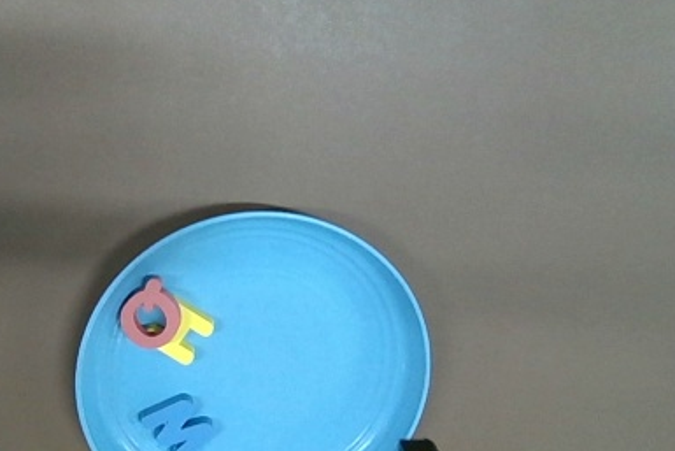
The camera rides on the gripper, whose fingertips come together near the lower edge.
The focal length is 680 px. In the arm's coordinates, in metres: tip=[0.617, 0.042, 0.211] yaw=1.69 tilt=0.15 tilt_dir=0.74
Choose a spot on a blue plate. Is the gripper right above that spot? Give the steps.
Blue plate: pixel (258, 437)
Spot straight below the gripper: (185, 228)
Offset right in the image ≈ 0.040 m
Offset up in the image ≈ -0.135 m
Image right, in the arm's axes = (cos(yaw), sin(yaw)) = (cos(1.69), sin(1.69)) = (-0.119, 0.993)
Image up, in the arm's axes = (-sin(yaw), cos(yaw)) = (-0.993, -0.119)
Move = offset right × image right + offset up × image up = 0.040 × (-0.119, 0.993) + (-0.135) × (-0.993, -0.119) = (0.129, 0.056) m
Target = tip + move = (0.617, 0.042) + (0.129, 0.056) = (0.746, 0.098) m
Distance to move = √(0.129² + 0.056²) = 0.141 m
Lined up (within 0.02 m)? 0.141 ≥ 0.02, so no
